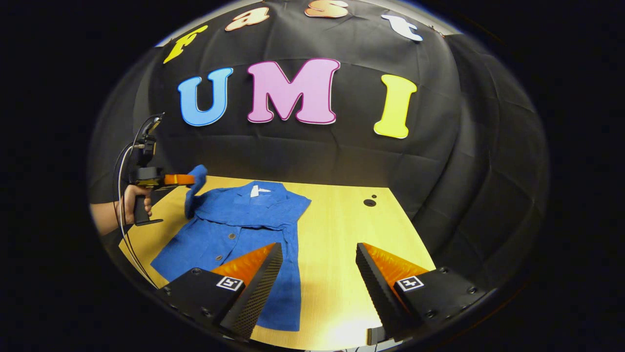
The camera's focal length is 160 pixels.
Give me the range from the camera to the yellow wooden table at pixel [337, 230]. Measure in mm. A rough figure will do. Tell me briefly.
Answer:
Maybe 458 millimeters.
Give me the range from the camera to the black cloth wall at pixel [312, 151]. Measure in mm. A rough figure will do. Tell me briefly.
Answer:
Maybe 645 millimeters.
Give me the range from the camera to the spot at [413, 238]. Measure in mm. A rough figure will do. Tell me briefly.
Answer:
Maybe 407 millimeters.
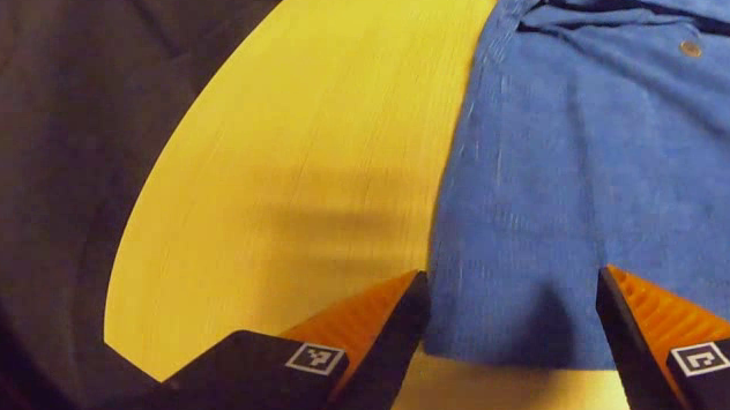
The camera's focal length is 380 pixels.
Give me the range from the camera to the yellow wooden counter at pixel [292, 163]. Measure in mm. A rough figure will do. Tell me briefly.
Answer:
Maybe 280 millimeters.
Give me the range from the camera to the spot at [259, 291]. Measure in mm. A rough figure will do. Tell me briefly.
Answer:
Maybe 236 millimeters.
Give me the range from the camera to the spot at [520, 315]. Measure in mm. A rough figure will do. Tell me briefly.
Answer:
Maybe 167 millimeters.
